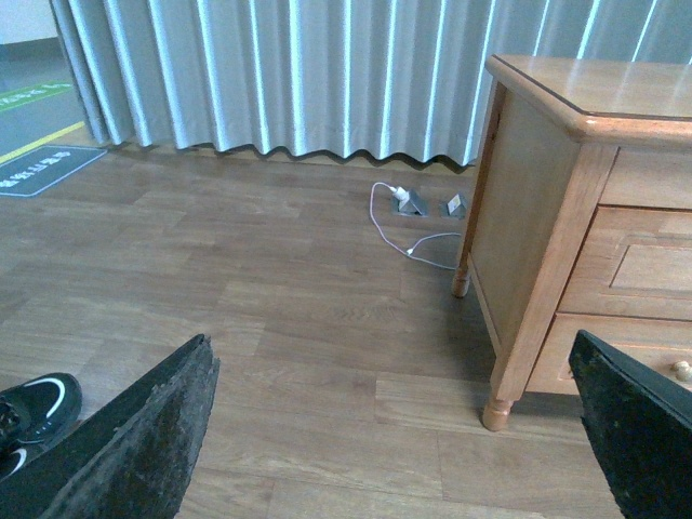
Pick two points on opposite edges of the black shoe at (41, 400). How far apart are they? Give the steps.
Actual size ≈ 10.1 cm
Edges: (41, 377), (41, 443)
Size in pixels = 443 - 377 = 66 px
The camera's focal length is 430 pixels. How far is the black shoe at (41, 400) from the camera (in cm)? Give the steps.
Distance = focal length × actual size / size in pixels = 430 × 10.1 / 66 = 65.8 cm
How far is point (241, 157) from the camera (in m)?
1.79
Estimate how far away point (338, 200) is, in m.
1.47
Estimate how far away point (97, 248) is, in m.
1.17
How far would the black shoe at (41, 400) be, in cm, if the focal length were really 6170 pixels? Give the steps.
Distance = focal length × actual size / size in pixels = 6170 × 10.1 / 66 = 944.2 cm
